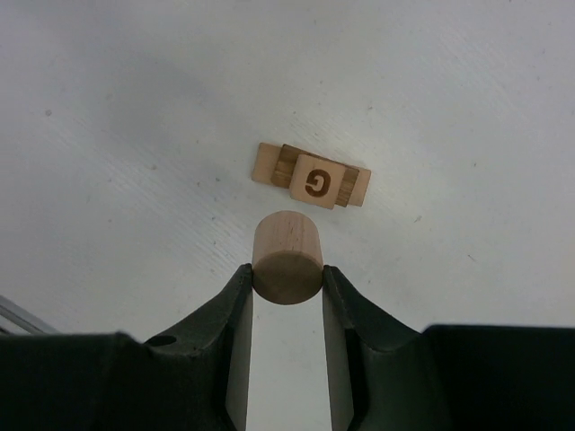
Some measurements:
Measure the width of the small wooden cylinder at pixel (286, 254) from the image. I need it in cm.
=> roughly 2.7 centimetres
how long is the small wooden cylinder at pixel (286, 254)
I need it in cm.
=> roughly 4.1 centimetres
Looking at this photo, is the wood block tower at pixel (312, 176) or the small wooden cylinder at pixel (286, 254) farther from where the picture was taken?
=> the wood block tower
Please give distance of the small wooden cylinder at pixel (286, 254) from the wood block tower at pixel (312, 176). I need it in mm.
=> roughly 108 millimetres
